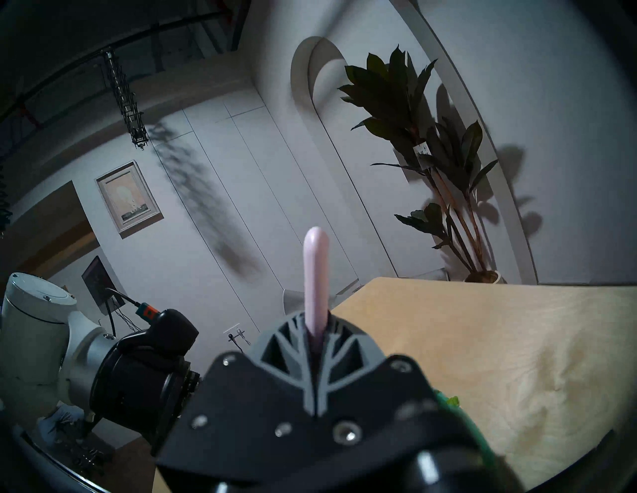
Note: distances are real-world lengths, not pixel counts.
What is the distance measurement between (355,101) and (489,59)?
70.4 cm

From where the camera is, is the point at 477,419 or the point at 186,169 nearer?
the point at 477,419

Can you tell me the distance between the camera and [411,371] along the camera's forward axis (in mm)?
71

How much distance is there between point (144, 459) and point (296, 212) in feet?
8.317

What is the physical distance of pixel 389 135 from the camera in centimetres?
118.8

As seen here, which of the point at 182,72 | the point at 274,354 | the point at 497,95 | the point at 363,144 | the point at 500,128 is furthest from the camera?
the point at 182,72

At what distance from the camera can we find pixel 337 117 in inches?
79.83

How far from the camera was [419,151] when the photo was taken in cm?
116.7

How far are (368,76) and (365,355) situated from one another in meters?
1.261

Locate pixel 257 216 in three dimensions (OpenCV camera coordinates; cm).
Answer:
(-55.8, -30.0, 234.5)

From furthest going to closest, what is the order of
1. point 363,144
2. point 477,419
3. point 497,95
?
point 363,144 → point 497,95 → point 477,419

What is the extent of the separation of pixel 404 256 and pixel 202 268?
1847mm

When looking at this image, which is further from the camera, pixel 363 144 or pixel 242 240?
pixel 242 240

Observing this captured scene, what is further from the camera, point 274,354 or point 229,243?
point 229,243

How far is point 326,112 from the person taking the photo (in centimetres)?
210.0

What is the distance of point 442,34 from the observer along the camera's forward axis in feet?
3.425

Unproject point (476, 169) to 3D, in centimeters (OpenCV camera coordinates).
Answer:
(81.7, -39.5, 114.1)

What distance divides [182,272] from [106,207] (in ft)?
2.884

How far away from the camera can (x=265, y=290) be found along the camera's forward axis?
2.323 m

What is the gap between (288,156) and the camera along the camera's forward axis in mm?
2502

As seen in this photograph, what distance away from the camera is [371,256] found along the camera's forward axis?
7.695ft

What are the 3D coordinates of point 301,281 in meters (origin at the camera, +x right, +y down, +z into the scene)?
(-0.142, 0.358, 2.461)

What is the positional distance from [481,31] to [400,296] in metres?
1.355
